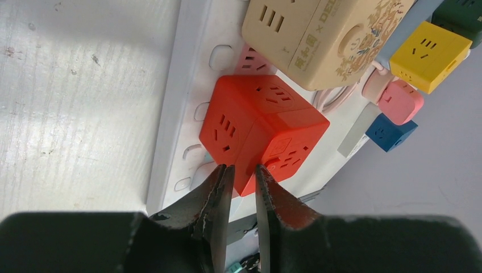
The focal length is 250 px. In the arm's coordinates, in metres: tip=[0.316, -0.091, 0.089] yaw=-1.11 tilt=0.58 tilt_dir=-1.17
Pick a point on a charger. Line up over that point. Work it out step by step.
Charger: pixel (320, 38)
Going straight down, the gripper lands at: (199, 109)
Offset right in the picture ≈ 0.043 m
Offset up in the picture ≈ 0.067 m
Picture right, in the arm's axes = (cos(yaw), sin(yaw)) = (cos(-1.11), sin(-1.11)) = (0.445, -0.896)
Picture up, in the arm's axes = (-sin(yaw), cos(yaw)) = (0.896, 0.445)
Move = offset right × picture right + offset up × picture up = 0.043 × (0.445, -0.896) + 0.067 × (0.896, 0.445) = (0.079, -0.009) m
Target = tip + move = (0.316, -0.091) + (0.079, -0.009) = (0.395, -0.100) m
Distance to move = √(0.079² + (-0.009)²) = 0.080 m
Lined up before the move (within 0.02 m)? 0.080 ≥ 0.02, so no
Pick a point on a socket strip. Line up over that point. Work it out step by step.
Socket strip: pixel (208, 42)
Going straight down, the gripper lands at: (199, 109)
Offset right in the picture ≈ 0.014 m
Offset up in the picture ≈ 0.046 m
Picture right, in the arm's axes = (cos(yaw), sin(yaw)) = (cos(-1.11), sin(-1.11)) = (0.445, -0.896)
Picture up, in the arm's axes = (-sin(yaw), cos(yaw)) = (0.896, 0.445)
Move = offset right × picture right + offset up × picture up = 0.014 × (0.445, -0.896) + 0.046 × (0.896, 0.445) = (0.047, 0.008) m
Target = tip + move = (0.316, -0.091) + (0.047, 0.008) = (0.363, -0.083) m
Distance to move = √(0.047² + 0.008²) = 0.048 m
Lined up before the move (within 0.02 m)? 0.048 ≥ 0.02, so no
